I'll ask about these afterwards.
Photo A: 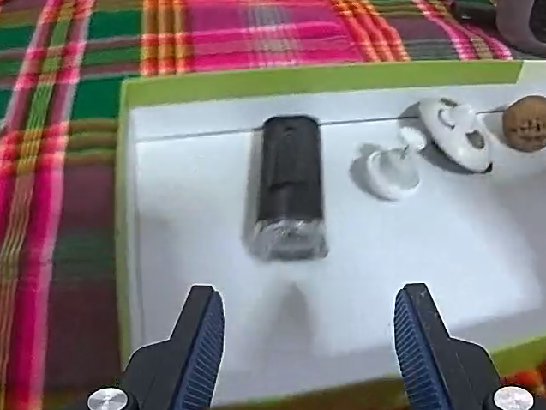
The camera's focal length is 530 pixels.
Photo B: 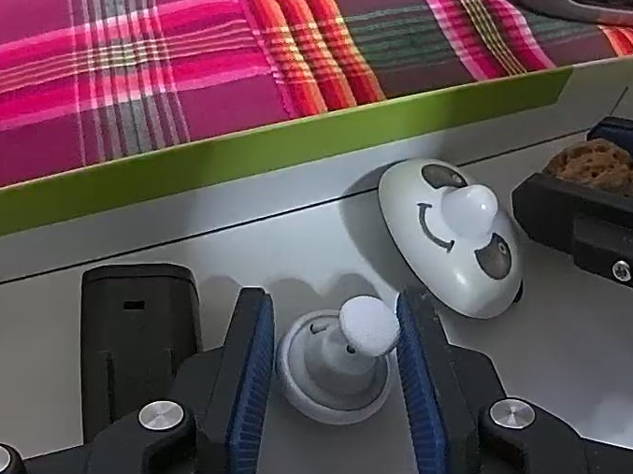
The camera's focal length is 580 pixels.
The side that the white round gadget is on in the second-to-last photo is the right.
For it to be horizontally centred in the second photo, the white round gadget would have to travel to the left.
